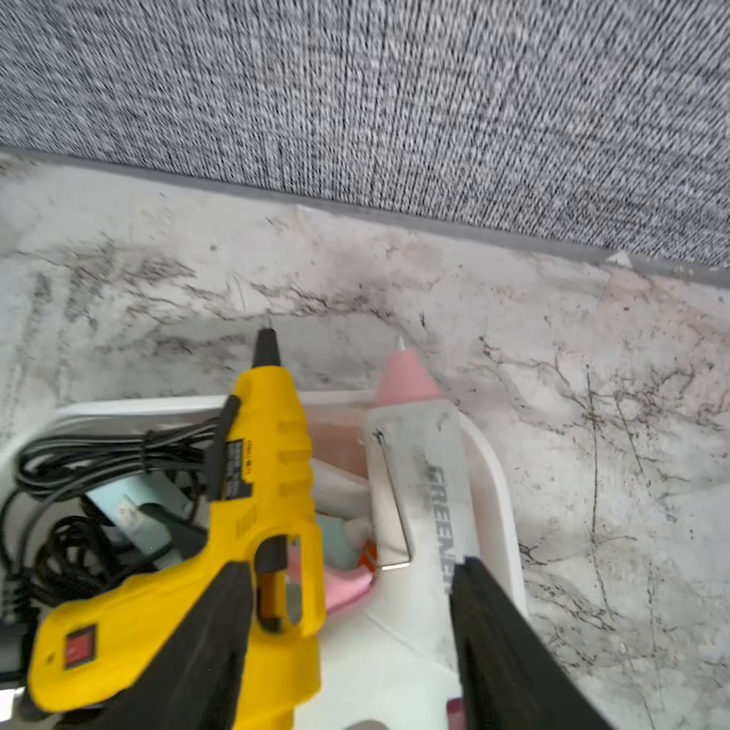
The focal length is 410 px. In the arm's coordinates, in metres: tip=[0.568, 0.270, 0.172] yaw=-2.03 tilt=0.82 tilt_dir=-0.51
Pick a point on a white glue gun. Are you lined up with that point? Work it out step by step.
White glue gun: pixel (420, 505)
Going straight down, the gripper lands at: (345, 559)
Error right in the picture ~ 0.028 m
Error up in the picture ~ 0.020 m
Picture right, in the arm's axes = (cos(yaw), sin(yaw)) = (cos(-2.03), sin(-2.03)) = (-0.443, -0.896)
Picture up, in the arm's axes = (-sin(yaw), cos(yaw)) = (0.896, -0.443)
Move = error right * picture right + error up * picture up = 0.028 * (-0.443, -0.896) + 0.020 * (0.896, -0.443) = (0.006, -0.034) m
Goal = tip + move = (0.568, 0.270) + (0.006, -0.034) = (0.574, 0.236) m
Distance to move = sqrt(0.006**2 + (-0.034)**2) = 0.035 m
Lined up (within 0.02 m)? 0.035 >= 0.02, so no
